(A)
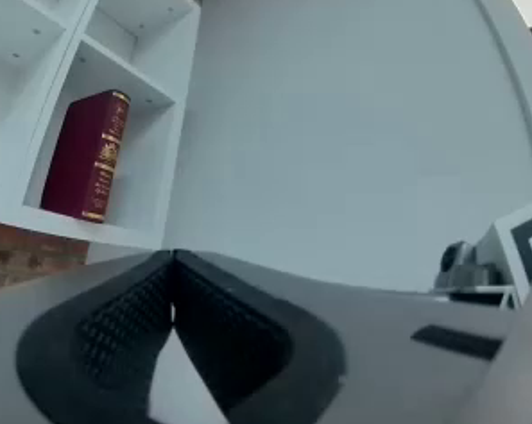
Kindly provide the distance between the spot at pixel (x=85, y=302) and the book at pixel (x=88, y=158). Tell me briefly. Looks like 37.8 cm.
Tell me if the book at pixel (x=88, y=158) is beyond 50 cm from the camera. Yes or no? No
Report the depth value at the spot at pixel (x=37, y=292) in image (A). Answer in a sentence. It's 6.4 cm away.
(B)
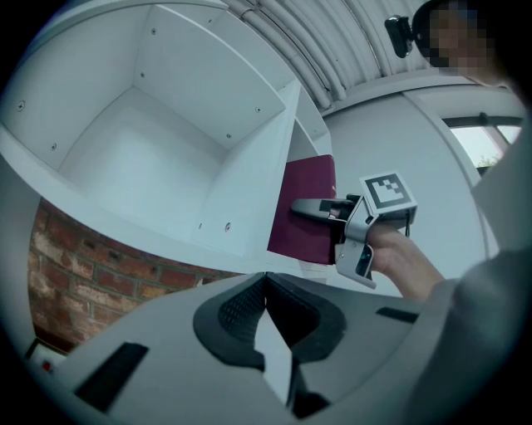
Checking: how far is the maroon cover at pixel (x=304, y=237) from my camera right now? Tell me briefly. Depth: 20.5 cm.
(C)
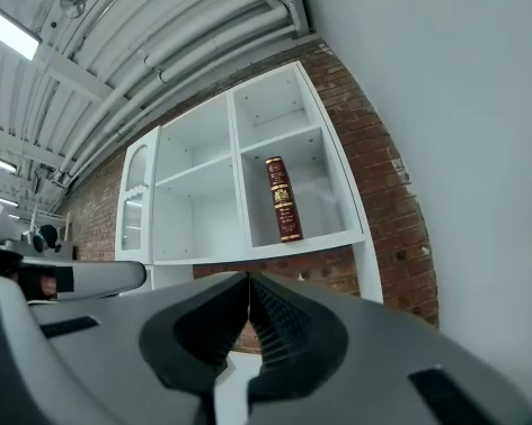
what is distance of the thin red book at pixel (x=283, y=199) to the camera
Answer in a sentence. I'd estimate 41.4 cm.
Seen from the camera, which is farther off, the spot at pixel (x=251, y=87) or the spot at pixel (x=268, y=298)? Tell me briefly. The spot at pixel (x=251, y=87), by depth.
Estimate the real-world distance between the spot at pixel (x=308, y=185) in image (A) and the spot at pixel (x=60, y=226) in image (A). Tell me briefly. Roughly 62.5 cm in a straight line.
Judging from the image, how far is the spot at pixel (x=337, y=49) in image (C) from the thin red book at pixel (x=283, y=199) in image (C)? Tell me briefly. approx 105.0 cm
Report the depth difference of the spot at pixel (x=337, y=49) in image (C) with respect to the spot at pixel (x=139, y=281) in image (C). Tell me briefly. About 58.8 cm further away.
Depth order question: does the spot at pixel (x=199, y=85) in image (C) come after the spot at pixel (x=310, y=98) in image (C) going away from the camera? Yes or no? Yes
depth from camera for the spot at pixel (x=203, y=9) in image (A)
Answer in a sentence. I'd estimate 105.1 cm.
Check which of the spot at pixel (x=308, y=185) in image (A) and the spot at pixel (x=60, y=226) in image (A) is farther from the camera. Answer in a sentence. The spot at pixel (x=308, y=185) in image (A) is further.
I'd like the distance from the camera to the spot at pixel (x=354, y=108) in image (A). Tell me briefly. Roughly 76.3 cm from the viewpoint.
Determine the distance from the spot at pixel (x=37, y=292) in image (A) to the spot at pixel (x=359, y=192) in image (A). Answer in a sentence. It's about 74.5 cm.
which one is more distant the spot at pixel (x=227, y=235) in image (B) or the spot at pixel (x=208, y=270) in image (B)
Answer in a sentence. I think the spot at pixel (x=208, y=270) in image (B).
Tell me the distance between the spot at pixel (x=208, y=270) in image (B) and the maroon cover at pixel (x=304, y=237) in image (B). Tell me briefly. Looks like 33.8 cm.
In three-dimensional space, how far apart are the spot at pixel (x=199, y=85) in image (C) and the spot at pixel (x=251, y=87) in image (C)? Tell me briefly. Around 91.7 cm, point to point.
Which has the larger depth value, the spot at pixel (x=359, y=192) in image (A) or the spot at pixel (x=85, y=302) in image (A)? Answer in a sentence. The spot at pixel (x=359, y=192) in image (A) is more distant.
